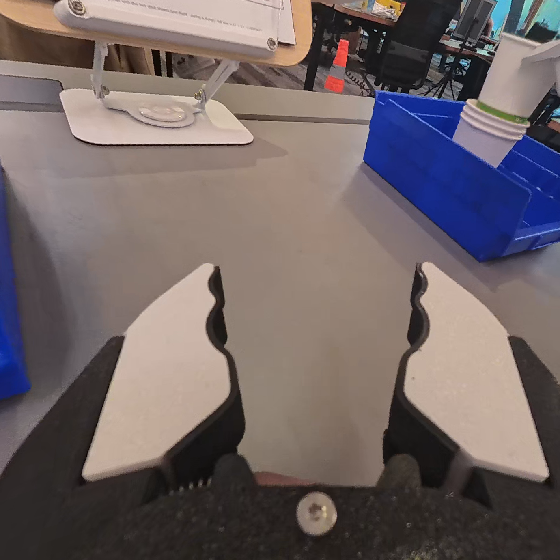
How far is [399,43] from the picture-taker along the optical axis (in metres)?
2.519

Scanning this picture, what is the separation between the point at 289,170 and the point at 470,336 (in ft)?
1.370

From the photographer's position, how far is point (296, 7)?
416 millimetres

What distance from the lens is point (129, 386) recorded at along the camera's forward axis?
0.078m

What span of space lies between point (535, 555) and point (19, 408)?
0.237 metres

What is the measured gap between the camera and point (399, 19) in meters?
2.364

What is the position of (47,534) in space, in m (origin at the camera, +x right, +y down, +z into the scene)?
(-0.035, 0.039, 0.055)

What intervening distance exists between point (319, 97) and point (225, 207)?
0.531m

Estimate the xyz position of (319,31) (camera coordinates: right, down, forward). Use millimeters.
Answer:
(344, -1994, 2641)

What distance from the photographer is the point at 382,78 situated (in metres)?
2.697

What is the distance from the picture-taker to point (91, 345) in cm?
23.1

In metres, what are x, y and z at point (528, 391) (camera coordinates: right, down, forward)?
(0.055, 0.025, 0.065)

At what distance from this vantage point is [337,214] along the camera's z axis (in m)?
0.401

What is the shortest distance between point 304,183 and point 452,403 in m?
0.409

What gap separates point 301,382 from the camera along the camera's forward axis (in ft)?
0.753

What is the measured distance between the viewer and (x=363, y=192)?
0.454 meters
